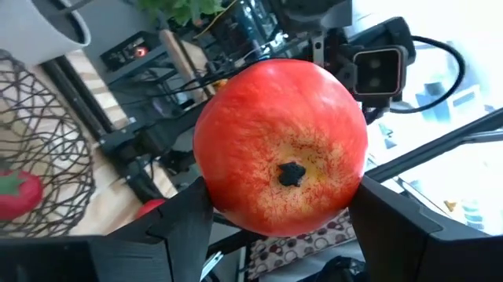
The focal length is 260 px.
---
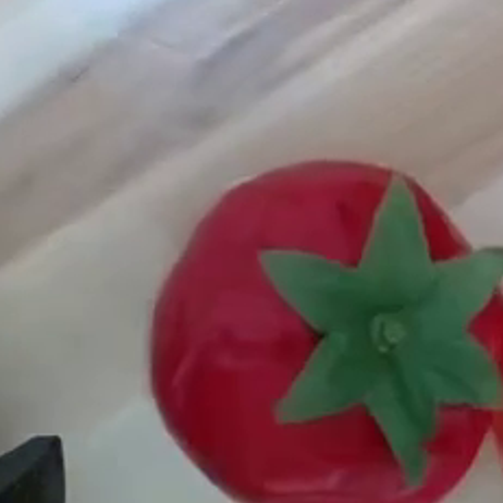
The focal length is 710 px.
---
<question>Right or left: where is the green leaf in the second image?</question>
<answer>right</answer>
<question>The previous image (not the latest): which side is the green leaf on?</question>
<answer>left</answer>
